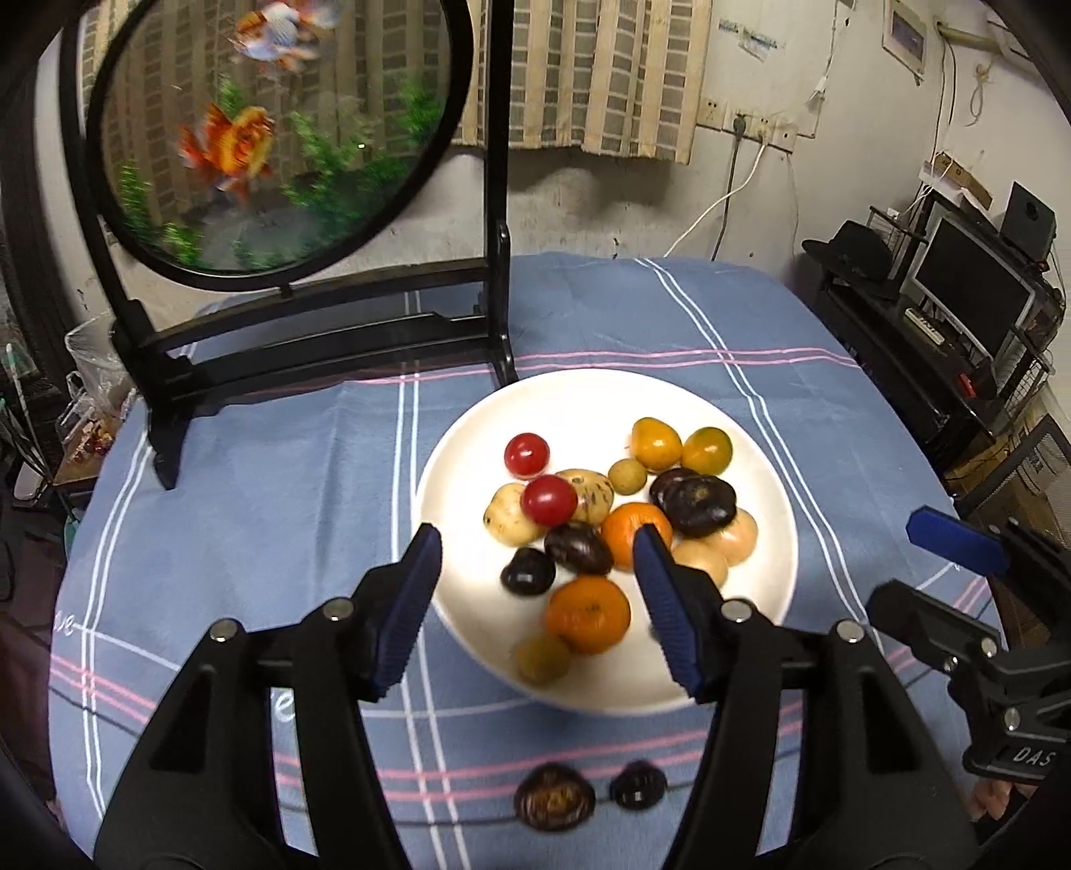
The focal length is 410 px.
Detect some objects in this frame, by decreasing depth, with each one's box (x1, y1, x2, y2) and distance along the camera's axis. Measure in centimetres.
1. white plate: [413, 369, 798, 715], 32.2 cm
2. speckled yellow fruit: [630, 417, 682, 472], 28.2 cm
3. red cherry tomato: [504, 432, 550, 479], 27.8 cm
4. speckled yellow fruit: [681, 427, 733, 476], 27.7 cm
5. speckled yellow fruit: [608, 458, 648, 496], 27.4 cm
6. beige egg: [557, 468, 614, 527], 24.5 cm
7. beige egg: [483, 483, 544, 547], 23.8 cm
8. beige egg: [703, 509, 758, 567], 23.4 cm
9. black round fruit: [663, 475, 737, 538], 23.0 cm
10. black round fruit: [500, 547, 556, 597], 22.1 cm
11. red cherry tomato: [520, 474, 578, 528], 21.8 cm
12. beige egg: [672, 539, 729, 589], 21.5 cm

